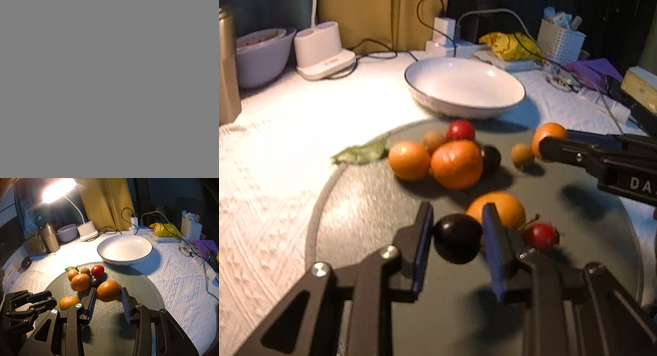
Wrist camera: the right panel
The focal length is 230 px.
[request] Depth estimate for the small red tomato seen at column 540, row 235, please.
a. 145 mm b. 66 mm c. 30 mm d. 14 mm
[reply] a. 145 mm
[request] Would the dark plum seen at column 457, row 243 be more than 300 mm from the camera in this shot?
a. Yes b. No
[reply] b. No
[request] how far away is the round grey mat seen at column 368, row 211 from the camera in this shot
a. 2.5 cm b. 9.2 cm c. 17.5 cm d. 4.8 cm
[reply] c. 17.5 cm
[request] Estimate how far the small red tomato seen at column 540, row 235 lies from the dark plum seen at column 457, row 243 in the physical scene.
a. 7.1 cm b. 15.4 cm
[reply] a. 7.1 cm
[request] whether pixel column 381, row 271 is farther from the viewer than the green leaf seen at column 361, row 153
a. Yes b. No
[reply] b. No
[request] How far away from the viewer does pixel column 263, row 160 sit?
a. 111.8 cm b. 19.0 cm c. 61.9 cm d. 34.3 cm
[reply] b. 19.0 cm
